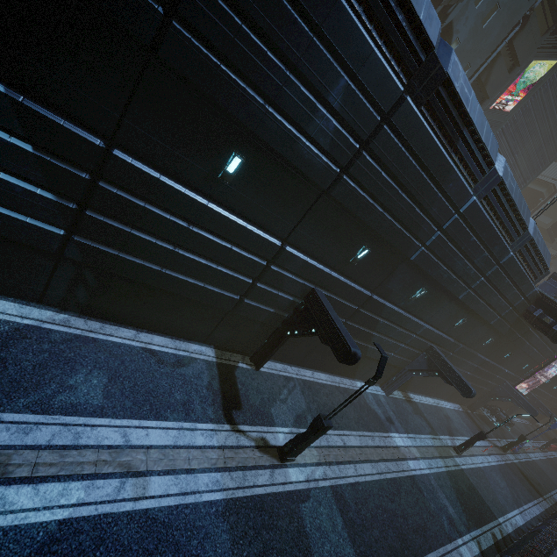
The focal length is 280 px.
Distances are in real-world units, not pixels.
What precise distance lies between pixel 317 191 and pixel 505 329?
20891 mm

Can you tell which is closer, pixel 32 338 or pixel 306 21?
pixel 306 21

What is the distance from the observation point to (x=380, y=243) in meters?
12.1

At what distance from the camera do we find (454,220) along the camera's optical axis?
12.4 metres

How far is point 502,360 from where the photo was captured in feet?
85.2

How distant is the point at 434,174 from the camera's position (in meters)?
10.5

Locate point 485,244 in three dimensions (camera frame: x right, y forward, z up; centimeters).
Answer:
(1042, 1412, 172)

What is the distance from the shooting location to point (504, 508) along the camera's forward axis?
18.8m

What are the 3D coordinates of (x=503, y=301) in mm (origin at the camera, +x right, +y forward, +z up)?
(14844, 18460, -1509)

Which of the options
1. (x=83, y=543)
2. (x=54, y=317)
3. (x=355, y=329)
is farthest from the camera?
(x=355, y=329)

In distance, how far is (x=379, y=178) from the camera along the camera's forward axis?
32.5 feet

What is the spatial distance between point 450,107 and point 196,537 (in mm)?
14972

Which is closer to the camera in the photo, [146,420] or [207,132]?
[207,132]

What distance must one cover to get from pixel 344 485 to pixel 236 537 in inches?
221

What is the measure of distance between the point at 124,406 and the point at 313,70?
35.7 feet

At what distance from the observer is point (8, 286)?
855 cm

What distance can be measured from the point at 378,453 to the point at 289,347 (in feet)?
23.5

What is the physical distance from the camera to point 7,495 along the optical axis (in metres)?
5.76

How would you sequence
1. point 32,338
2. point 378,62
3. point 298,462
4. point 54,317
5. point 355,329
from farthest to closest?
point 355,329, point 298,462, point 54,317, point 32,338, point 378,62

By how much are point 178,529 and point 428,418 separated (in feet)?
70.0

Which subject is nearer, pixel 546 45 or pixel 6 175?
pixel 6 175

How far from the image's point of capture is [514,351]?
25502mm

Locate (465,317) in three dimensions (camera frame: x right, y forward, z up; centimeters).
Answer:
(1246, 1870, -264)
